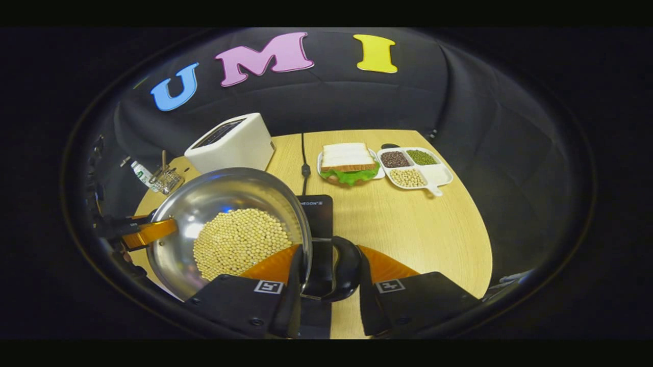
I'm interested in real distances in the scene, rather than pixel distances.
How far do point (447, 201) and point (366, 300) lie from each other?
301 millimetres

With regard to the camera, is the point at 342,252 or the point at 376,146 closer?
the point at 342,252

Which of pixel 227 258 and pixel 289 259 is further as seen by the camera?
pixel 227 258

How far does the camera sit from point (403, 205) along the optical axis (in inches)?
9.85

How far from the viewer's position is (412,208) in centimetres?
24.5

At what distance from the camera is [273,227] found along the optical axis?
19.1 cm

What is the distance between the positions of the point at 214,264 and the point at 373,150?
0.434 m

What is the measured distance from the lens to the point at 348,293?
0.298 ft

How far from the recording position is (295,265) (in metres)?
0.097

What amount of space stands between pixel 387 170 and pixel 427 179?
9.3 centimetres

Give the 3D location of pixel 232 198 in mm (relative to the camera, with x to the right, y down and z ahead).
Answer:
(-148, 5, 207)

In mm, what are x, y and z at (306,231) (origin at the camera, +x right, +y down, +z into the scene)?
(-18, 35, 133)

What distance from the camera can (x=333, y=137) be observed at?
0.419 meters

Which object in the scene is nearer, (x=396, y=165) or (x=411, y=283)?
(x=411, y=283)

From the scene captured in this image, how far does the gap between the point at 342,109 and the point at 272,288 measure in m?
0.617

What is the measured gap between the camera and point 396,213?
0.242 m

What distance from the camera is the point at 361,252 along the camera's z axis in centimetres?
12.0

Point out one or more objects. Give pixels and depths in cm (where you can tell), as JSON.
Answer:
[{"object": "black cable", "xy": [305, 166]}, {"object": "pot", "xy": [224, 195], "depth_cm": 20.5}, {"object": "sandwich plate", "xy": [349, 163]}, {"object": "black induction cooktop", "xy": [320, 214]}]
